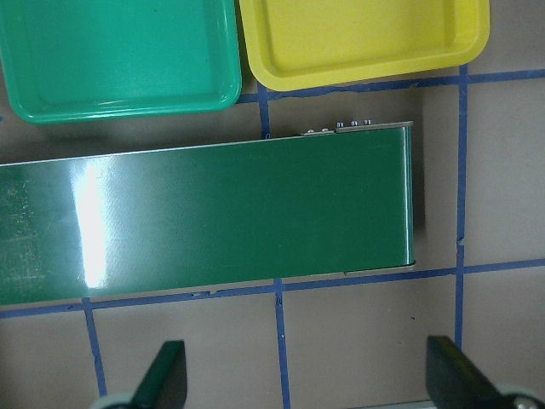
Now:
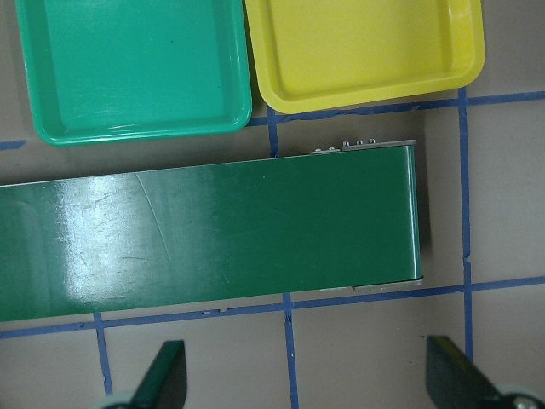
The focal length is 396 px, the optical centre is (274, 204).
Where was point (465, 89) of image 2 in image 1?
[467, 66]
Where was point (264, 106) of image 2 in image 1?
[254, 82]
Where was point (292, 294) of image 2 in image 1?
[284, 279]
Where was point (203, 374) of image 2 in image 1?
[193, 354]
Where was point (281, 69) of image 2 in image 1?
[273, 42]
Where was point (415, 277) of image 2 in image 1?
[408, 263]
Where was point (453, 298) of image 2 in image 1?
[445, 281]
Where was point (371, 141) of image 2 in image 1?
[367, 122]
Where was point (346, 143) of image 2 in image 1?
[340, 124]
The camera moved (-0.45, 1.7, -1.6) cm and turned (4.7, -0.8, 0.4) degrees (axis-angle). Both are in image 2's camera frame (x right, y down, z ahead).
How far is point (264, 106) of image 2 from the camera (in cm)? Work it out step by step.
Match in image 1: (254, 82)
Lens distortion: small
With the camera's turn undone = (254, 82) rotated by (-4.7, 0.8, -0.4) degrees = (259, 117)
Parallax in y = 117 - 106 = 11 px
Pixels from centre = 117 - 204 = -87 px
Depth = (focal length * move down - pixels from centre * move ahead) / parallax = (396 * 1.7 - (-87) * (-1.6)) / 11 = (673.2 - 139.2) / 11 = 534 / 11 = 48.5 cm
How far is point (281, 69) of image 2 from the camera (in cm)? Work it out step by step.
Match in image 1: (273, 42)
Lens distortion: small
With the camera's turn undone = (273, 42) rotated by (-4.7, 0.8, -0.4) degrees = (277, 79)
Parallax in y = 79 - 69 = 10 px
Pixels from centre = 79 - 204 = -125 px
Depth = (focal length * move down - pixels from centre * move ahead) / parallax = (396 * 1.7 - (-125) * (-1.6)) / 10 = (673.2 - 200) / 10 = 473.2 / 10 = 47.3 cm
